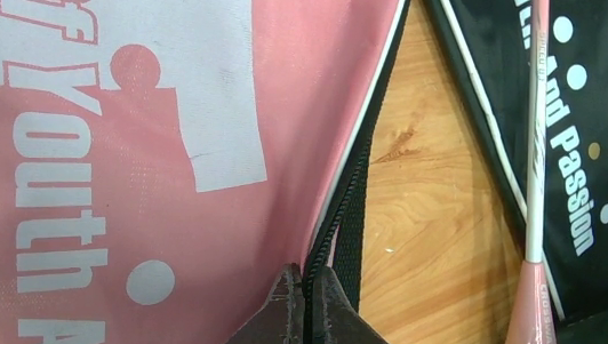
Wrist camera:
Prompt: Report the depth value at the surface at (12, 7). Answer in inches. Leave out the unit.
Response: 5.1

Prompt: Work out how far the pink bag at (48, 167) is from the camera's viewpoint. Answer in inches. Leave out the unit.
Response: 5.3

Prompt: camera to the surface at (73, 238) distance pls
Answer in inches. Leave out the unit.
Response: 5.4

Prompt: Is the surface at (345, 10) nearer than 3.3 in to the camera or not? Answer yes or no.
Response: No

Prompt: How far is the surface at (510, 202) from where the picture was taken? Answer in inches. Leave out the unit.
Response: 9.4

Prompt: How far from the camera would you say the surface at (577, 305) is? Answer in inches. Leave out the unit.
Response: 10.3

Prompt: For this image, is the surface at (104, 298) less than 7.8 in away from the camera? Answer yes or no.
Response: Yes

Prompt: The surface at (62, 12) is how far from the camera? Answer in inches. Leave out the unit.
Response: 5.3

